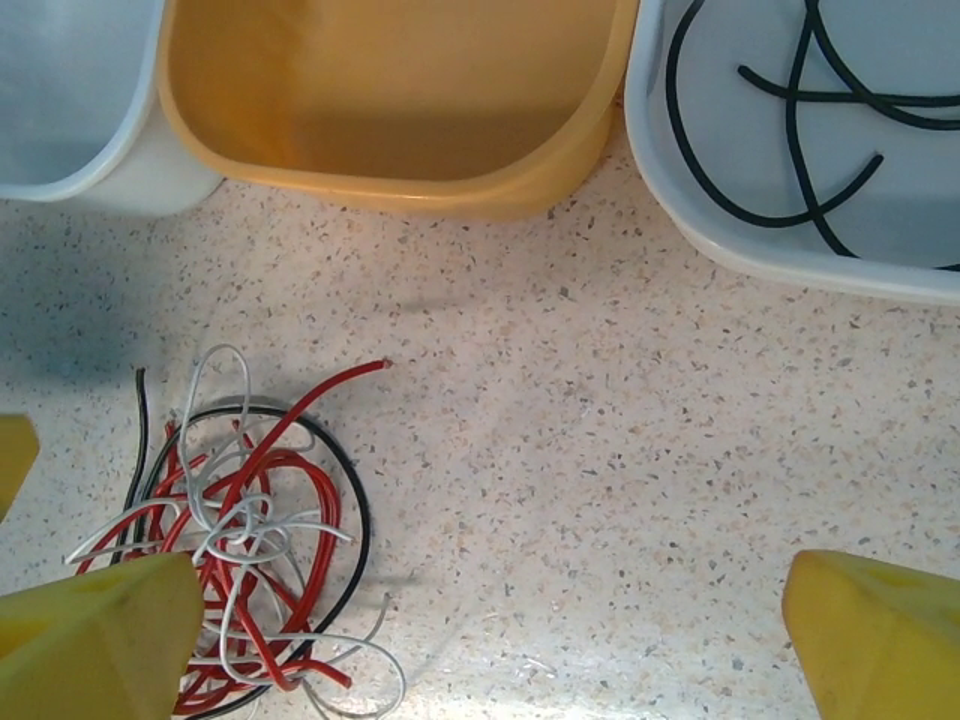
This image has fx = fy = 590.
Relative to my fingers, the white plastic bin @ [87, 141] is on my left.
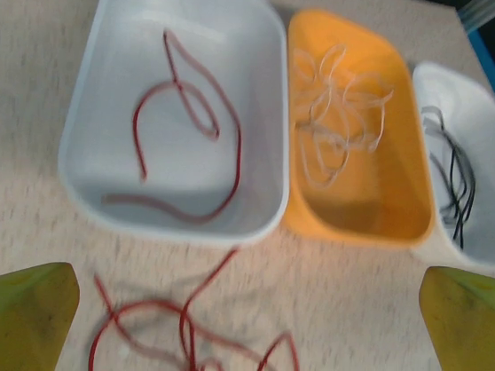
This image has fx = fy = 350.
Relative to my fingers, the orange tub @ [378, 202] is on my right.
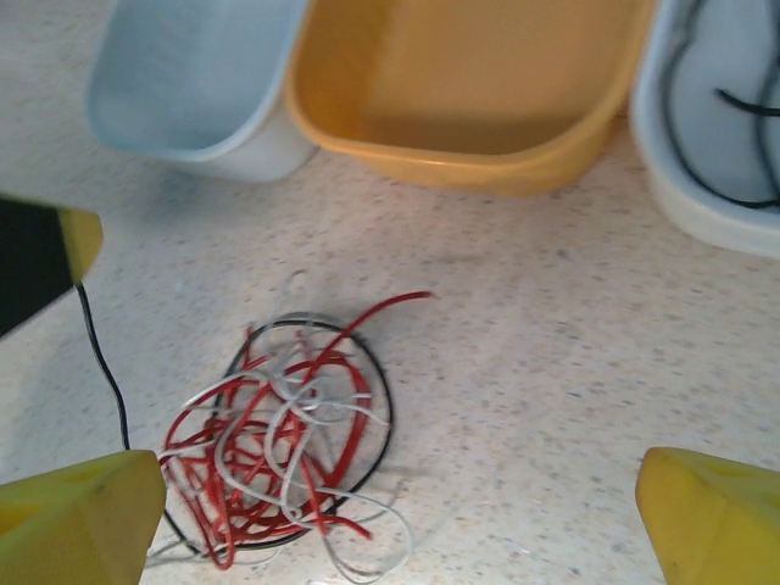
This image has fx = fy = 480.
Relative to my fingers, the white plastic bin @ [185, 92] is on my left.
